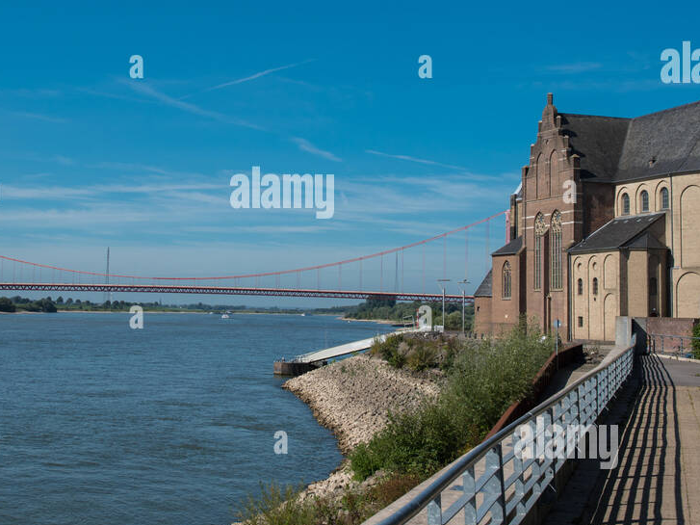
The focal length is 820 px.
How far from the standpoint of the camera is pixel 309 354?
59658 millimetres

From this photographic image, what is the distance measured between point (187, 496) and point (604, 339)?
39060 mm

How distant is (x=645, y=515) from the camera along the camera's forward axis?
28.2 ft

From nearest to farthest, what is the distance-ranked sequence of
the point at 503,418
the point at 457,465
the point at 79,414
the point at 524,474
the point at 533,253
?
the point at 457,465
the point at 524,474
the point at 503,418
the point at 79,414
the point at 533,253

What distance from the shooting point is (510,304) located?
209ft

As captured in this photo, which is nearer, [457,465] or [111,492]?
[457,465]

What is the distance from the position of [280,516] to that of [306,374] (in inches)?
1619

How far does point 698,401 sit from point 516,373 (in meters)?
4.72

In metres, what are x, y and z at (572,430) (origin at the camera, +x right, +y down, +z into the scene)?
(2.54, 1.93, 9.82)

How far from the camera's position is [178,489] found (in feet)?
66.9

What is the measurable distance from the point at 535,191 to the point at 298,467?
4341 cm

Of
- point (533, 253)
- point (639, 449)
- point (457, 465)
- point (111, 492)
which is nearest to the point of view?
point (457, 465)

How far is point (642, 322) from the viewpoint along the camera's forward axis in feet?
154

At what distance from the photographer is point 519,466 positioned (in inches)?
304

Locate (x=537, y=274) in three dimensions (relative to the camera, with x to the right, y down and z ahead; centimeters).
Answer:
(1364, 82, 6181)

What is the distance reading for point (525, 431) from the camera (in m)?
7.74

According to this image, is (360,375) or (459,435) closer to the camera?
(459,435)

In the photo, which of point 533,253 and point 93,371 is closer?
point 93,371

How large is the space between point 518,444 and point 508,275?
2283 inches

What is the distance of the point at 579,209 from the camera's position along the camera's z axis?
59.3 metres

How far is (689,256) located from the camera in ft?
173

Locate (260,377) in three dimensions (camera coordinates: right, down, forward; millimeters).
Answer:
(-5978, 7579, 54542)

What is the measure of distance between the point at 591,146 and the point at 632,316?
16.0m
